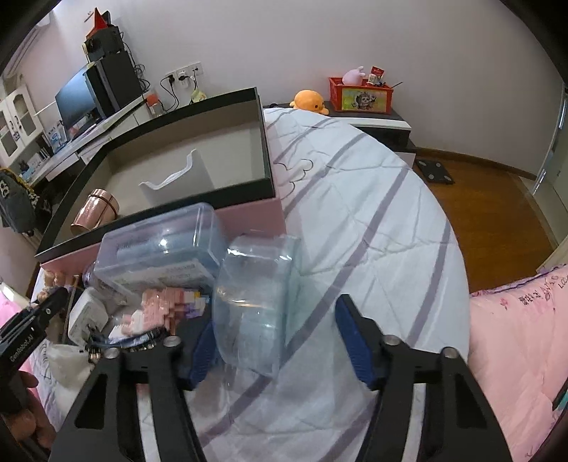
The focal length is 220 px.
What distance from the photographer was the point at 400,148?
0.94 metres

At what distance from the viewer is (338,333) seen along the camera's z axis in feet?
0.38

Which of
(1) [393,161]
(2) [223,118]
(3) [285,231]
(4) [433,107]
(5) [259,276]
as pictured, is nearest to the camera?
(5) [259,276]

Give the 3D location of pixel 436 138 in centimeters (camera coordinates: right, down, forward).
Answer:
(117.6, -78.5, 118.8)

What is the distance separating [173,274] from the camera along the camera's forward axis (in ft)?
0.36

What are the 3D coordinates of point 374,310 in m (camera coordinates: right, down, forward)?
(0.057, 0.040, 0.119)

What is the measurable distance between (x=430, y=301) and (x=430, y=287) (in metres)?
0.01

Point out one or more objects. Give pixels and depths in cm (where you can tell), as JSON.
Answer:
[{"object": "white adapter", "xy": [87, 316]}, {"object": "clear round plastic container", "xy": [255, 302]}, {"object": "clear lidded box", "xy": [159, 252]}, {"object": "pink brick model", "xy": [167, 309], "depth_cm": 10.9}]

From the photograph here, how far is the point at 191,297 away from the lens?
0.12 metres

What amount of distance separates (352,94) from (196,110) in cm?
98.3

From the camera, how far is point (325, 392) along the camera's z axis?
9.6 centimetres

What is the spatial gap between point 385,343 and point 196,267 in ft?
0.31

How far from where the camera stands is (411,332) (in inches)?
4.18

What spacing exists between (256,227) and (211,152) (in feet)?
0.56

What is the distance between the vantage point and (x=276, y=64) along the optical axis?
937 mm

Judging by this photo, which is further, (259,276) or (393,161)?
(393,161)

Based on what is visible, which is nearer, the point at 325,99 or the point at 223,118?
the point at 223,118

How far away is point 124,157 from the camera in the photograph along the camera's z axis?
0.925 ft
